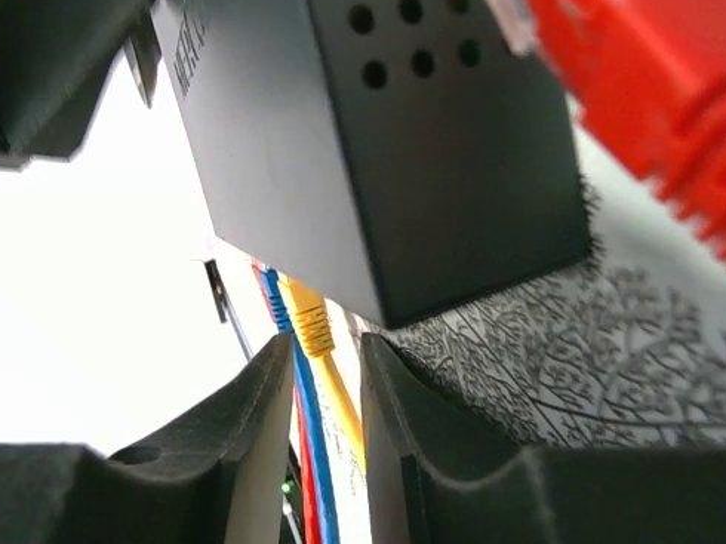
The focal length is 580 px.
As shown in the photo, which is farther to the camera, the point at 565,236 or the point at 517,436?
the point at 517,436

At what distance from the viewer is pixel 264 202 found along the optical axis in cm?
9.5

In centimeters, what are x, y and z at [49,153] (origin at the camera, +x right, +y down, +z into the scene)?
(-10.2, -3.9, 18.3)

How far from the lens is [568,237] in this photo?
2.46 inches

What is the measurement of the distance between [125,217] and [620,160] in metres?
0.605

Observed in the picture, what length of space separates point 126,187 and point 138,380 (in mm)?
257

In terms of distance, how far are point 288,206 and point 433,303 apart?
3.0 cm

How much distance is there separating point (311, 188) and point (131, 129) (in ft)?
1.773

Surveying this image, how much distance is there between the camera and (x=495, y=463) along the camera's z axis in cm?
7.1

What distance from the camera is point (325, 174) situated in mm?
61

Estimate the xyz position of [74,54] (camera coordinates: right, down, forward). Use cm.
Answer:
(-8.1, -6.1, 15.8)

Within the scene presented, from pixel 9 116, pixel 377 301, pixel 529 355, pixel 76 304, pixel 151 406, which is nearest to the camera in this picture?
pixel 377 301

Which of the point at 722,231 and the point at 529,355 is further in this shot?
the point at 529,355

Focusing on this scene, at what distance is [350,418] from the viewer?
0.160 metres

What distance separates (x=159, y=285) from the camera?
64.8 cm

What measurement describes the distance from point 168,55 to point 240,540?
0.438ft

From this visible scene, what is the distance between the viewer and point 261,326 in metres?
0.415

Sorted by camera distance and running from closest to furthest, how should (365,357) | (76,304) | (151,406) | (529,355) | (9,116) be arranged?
1. (529,355)
2. (365,357)
3. (9,116)
4. (76,304)
5. (151,406)

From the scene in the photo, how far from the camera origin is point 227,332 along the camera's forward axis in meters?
0.731

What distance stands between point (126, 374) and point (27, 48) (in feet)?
1.926

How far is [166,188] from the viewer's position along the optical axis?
1.948 ft

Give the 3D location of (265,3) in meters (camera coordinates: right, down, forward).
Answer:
(-0.010, -0.029, 0.062)

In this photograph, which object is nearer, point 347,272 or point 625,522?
point 625,522
